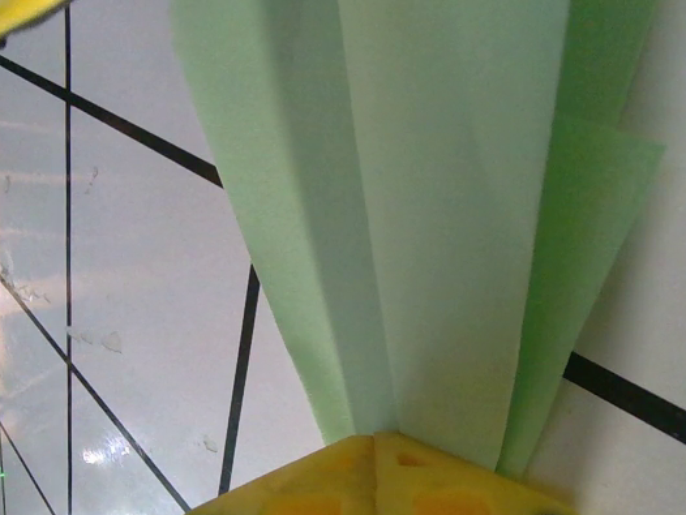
Give me the depth of the spot at column 180, row 34.
A) 0.06 m B) 0.11 m
B) 0.11 m
Camera-to-spot at column 404, row 419 range?
A) 0.06 m B) 0.08 m
B) 0.08 m
Say how far the spot at column 180, row 34 is from the spot at column 404, row 419.
A) 0.04 m B) 0.09 m
B) 0.09 m
Can you estimate how far the spot at column 187, row 496 is from the spot at column 384, row 307?
A) 0.10 m B) 0.05 m
A) 0.10 m
Determine whether the spot at column 488, row 167 is located at a distance greater than 0.04 m from the camera.
A) Yes B) No
A) Yes
the spot at column 187, row 496 vs the spot at column 200, row 154, which is further away
A) the spot at column 187, row 496 B) the spot at column 200, row 154
A) the spot at column 187, row 496
